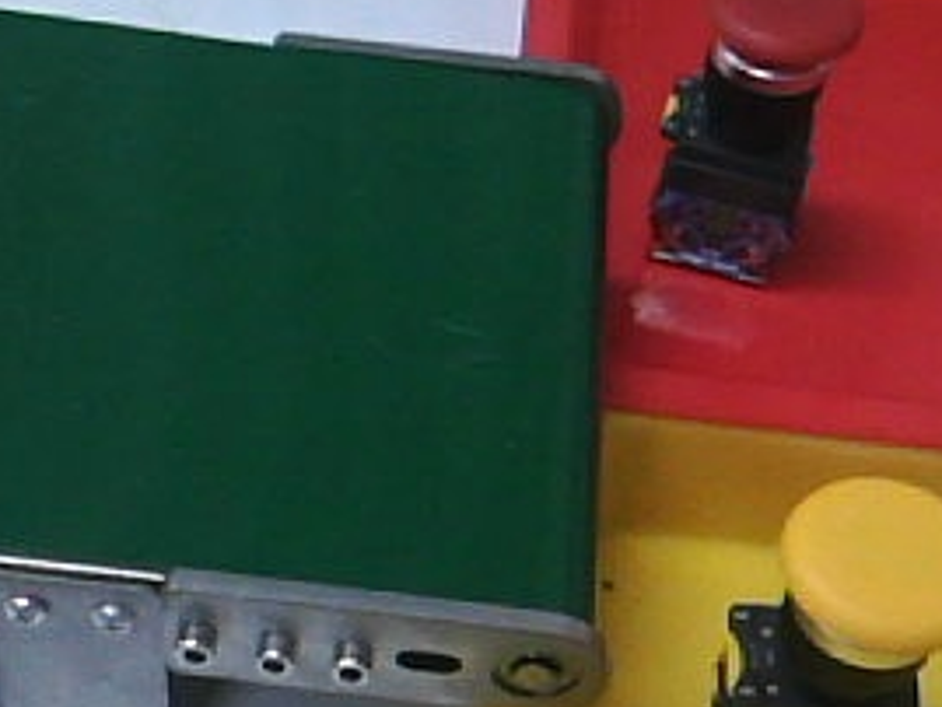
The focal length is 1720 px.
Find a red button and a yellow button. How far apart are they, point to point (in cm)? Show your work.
Red button: at (786, 12), depth ≈ 40.3 cm
Yellow button: at (887, 572), depth ≈ 30.8 cm
Offset across the image ≈ 13.0 cm
Depth offset = 40.3 − 30.8 = 9.5 cm
Straight-line distance = √(offset across the image² + depth offset²) = √(13.0² + 9.5²) = 16.1 cm
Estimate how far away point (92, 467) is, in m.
0.32
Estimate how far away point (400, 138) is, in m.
0.38
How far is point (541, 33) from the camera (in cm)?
46.5
